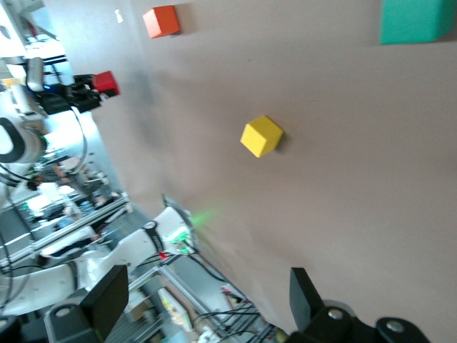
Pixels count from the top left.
> Do you know how far the fingertips are from the yellow cube at (260, 137) in cm?
34.9 centimetres.
